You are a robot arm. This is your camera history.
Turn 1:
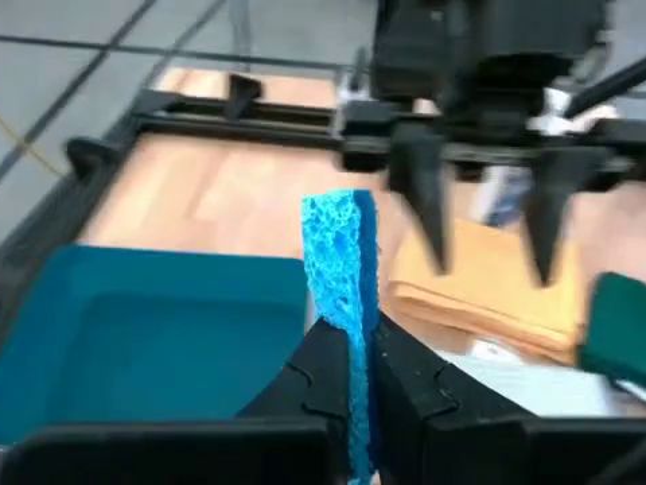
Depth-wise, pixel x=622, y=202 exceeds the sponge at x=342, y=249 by 481 mm.
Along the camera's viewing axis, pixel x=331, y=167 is 593 mm out.
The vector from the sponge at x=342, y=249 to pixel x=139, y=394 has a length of 377 mm.
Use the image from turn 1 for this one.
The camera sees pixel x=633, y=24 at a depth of 2539 mm.
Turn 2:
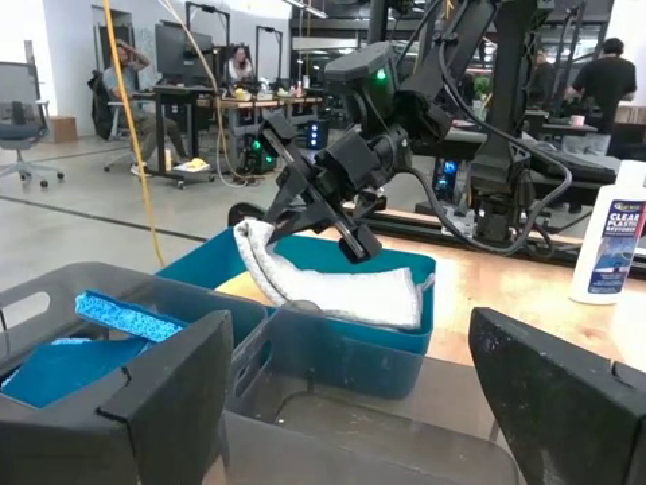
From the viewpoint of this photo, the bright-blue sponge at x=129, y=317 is 292 mm away.
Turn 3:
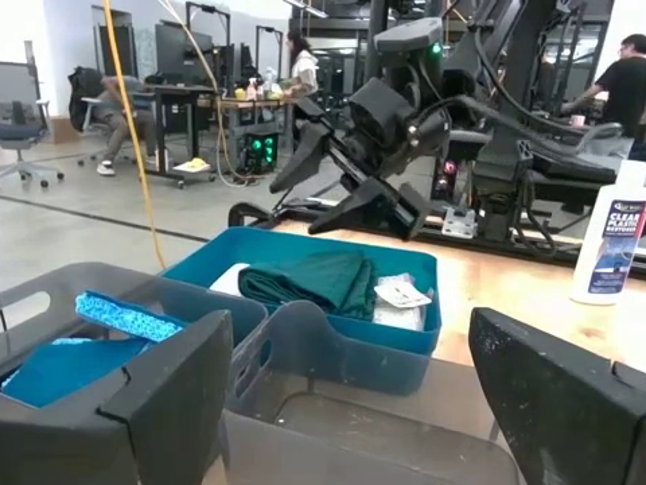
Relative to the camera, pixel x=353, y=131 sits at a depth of 428 mm.
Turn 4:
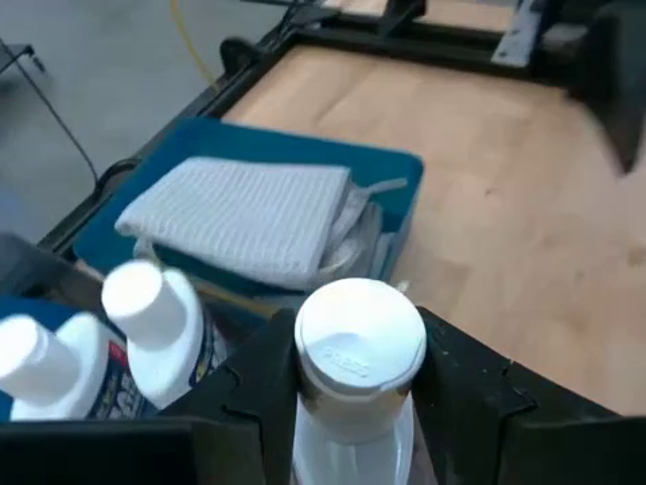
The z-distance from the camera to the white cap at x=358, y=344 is 83 mm.
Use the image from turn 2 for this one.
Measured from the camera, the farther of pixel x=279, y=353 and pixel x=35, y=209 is pixel x=35, y=209.
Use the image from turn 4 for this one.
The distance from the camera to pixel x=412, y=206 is 345 mm.
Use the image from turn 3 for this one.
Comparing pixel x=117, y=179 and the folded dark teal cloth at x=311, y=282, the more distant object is pixel x=117, y=179.
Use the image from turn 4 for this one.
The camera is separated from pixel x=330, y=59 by 607 mm.
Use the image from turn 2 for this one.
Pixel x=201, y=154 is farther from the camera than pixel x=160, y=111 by 795 mm.
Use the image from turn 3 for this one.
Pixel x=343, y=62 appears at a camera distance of 4943 mm.
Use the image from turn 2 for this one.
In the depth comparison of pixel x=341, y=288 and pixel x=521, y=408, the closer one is pixel x=521, y=408.
